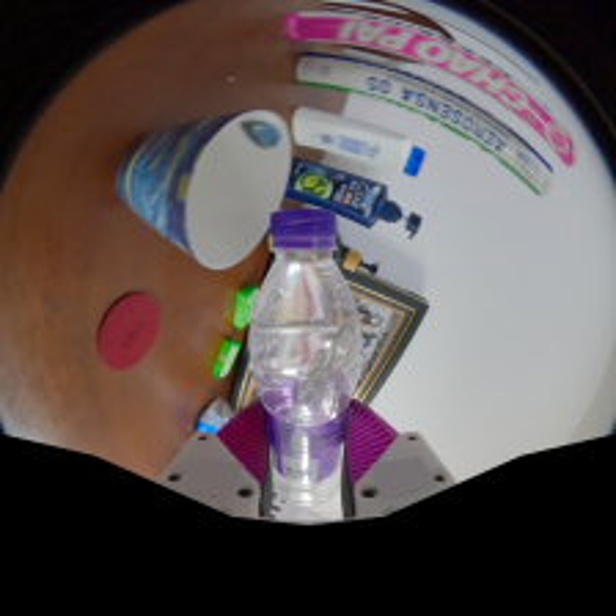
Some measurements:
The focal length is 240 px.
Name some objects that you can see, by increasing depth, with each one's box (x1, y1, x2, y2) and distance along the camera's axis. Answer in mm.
blue patterned paper cup: [116, 113, 292, 270], 132 mm
red round coaster: [99, 294, 160, 371], 191 mm
white tube: [292, 107, 424, 176], 277 mm
dark blue pump bottle: [286, 160, 421, 234], 331 mm
green wrapped candy: [234, 286, 258, 330], 415 mm
green wrapped candy: [212, 338, 242, 380], 437 mm
framed picture: [231, 270, 429, 412], 502 mm

